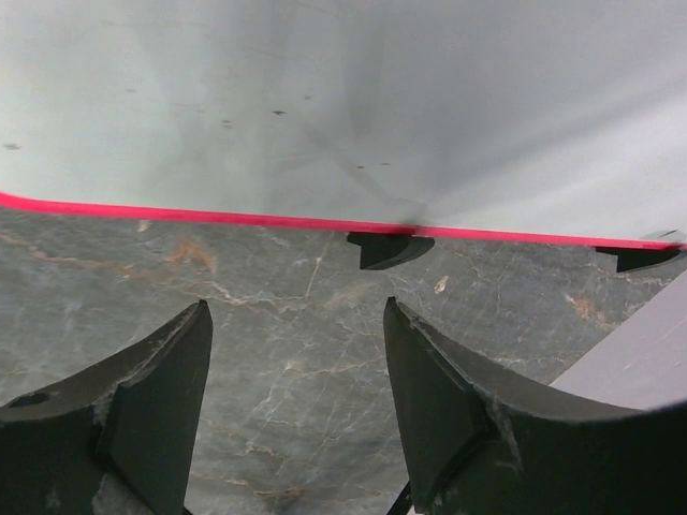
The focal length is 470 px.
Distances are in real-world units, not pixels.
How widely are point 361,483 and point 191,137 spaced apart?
0.267 m

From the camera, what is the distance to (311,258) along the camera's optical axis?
0.649 ft

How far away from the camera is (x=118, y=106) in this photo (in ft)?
0.316

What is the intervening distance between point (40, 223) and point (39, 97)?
0.072 m

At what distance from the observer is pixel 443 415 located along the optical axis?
0.087 meters

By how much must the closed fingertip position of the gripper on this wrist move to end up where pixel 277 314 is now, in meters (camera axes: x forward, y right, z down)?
(0.057, -0.015, 0.008)

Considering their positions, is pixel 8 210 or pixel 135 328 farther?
pixel 135 328

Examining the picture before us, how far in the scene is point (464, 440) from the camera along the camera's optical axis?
0.076 metres

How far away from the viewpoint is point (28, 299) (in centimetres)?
15.7

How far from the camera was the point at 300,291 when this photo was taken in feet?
0.670

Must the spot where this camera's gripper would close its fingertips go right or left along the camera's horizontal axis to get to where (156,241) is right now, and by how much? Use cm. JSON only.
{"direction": "left", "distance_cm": 5.4}

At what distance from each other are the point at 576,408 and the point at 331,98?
78 millimetres

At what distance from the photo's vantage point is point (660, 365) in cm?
33.8

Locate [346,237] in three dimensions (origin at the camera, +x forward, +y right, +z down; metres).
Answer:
(0.199, 0.001, -0.008)

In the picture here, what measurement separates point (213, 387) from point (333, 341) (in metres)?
0.061

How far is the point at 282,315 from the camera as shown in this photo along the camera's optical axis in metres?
0.207

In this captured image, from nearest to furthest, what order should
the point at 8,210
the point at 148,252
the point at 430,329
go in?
1. the point at 430,329
2. the point at 8,210
3. the point at 148,252

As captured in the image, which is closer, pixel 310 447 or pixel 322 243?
pixel 322 243

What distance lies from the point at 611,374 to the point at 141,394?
354 millimetres

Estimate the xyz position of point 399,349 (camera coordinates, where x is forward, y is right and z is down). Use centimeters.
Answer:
(12.5, 1.5, 2.4)

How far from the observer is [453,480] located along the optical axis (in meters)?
0.081

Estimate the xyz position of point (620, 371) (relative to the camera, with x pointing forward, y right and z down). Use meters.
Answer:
(0.344, 0.195, 0.081)

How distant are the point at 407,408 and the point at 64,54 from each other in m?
0.108

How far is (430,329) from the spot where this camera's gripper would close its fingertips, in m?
0.051

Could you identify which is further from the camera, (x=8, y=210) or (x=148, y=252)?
(x=148, y=252)

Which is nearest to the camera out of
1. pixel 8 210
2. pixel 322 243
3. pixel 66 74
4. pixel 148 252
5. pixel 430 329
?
pixel 66 74

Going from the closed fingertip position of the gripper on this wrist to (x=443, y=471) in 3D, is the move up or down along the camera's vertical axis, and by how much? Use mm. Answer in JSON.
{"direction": "down", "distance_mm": 22}
